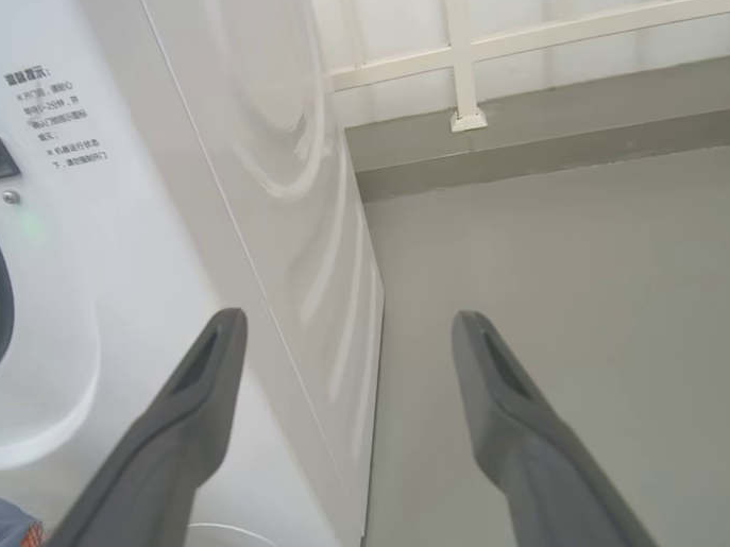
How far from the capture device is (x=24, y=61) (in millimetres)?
214

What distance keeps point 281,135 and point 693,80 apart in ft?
3.369

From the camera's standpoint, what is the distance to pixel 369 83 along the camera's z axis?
113.9cm

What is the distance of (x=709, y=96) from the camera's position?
101.8 centimetres

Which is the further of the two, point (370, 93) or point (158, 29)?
point (370, 93)

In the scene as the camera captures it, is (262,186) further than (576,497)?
Yes

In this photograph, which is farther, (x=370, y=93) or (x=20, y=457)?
(x=370, y=93)

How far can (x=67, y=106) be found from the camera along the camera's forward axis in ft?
0.735

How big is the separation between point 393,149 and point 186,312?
920 mm

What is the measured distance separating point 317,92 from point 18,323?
1.208 ft

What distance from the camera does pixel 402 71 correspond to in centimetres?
111.3

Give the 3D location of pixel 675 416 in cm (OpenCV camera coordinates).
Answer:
(33.1, 15.4, 57.2)

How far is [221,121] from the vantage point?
1.020 ft

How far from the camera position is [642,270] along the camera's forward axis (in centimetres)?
77.2

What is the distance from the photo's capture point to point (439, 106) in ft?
3.964

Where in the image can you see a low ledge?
(665, 114)

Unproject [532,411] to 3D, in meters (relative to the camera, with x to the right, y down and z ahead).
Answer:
(0.026, 0.022, 0.084)

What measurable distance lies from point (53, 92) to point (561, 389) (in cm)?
59.4
